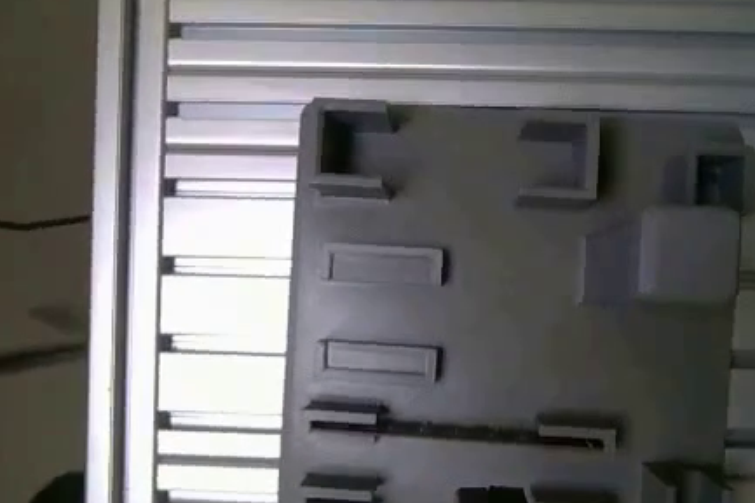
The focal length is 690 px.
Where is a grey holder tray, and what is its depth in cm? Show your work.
Pixel: (515, 278)
Endpoints: (292, 305), (730, 336)
Span in pixels = √((730 - 292)² + (336 - 305)²) = 439 px
True span ≈ 21.4 cm
Depth = focal length · true span / span in pixels = 690 · 21.4 / 439 = 33.6 cm
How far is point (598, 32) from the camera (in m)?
0.339
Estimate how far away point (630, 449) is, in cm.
33.3
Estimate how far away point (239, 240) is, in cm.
34.6
